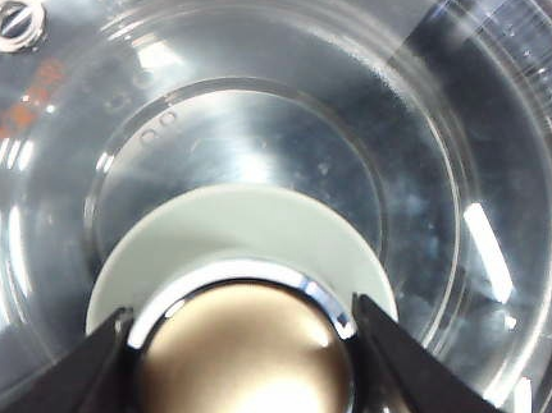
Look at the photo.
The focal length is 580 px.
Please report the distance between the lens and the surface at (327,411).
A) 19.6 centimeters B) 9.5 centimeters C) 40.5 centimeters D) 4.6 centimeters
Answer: B
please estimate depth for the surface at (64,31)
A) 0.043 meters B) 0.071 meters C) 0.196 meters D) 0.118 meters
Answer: C
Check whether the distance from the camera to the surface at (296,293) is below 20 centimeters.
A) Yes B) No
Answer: A
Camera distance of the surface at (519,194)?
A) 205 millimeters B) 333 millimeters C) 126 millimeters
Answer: A
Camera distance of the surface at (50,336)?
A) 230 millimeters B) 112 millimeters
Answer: A
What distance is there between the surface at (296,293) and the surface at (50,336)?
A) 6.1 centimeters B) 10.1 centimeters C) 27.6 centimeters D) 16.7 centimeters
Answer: D
